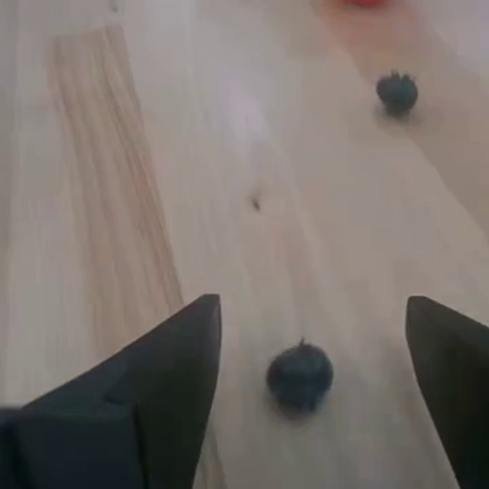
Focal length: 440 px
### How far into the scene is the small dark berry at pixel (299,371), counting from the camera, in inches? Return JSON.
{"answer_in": 4.4}

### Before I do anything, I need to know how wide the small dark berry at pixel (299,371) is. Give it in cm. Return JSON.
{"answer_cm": 1.7}

